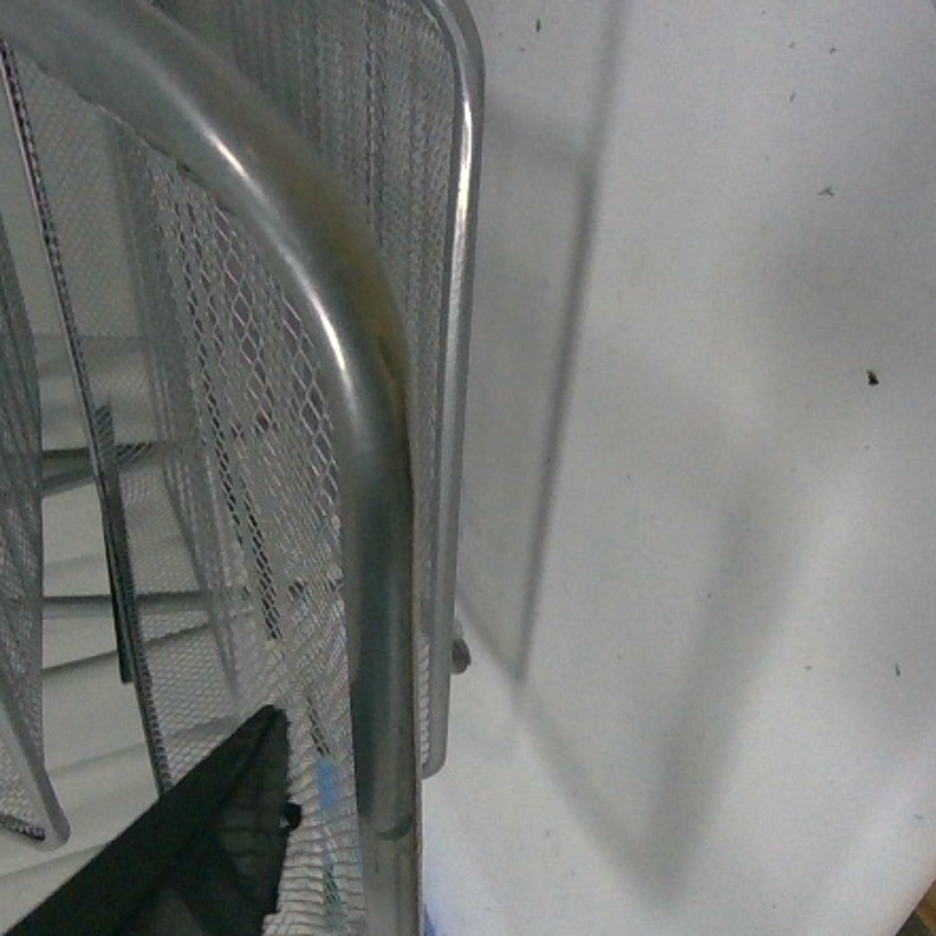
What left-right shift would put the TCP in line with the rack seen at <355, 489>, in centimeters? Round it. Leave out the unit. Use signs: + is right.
-2

